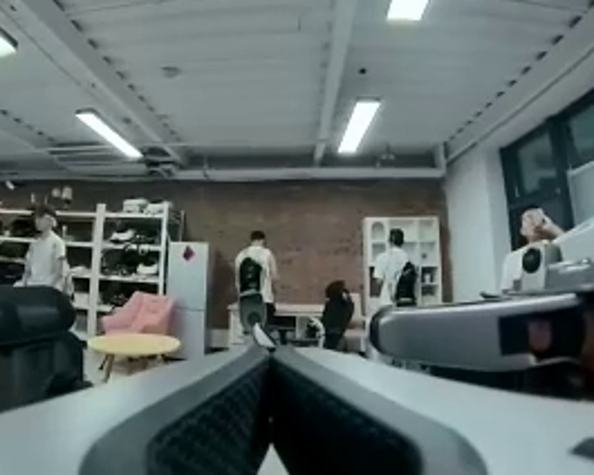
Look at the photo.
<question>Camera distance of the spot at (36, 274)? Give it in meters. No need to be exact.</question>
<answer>2.7</answer>
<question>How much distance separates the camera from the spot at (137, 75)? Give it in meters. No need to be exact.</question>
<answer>2.6</answer>
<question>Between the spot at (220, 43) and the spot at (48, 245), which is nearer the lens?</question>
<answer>spot at (220, 43)</answer>
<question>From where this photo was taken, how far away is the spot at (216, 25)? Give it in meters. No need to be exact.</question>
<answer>2.1</answer>
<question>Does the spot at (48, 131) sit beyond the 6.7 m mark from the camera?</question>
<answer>nope</answer>
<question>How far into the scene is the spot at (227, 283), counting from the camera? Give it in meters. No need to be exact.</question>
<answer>4.8</answer>
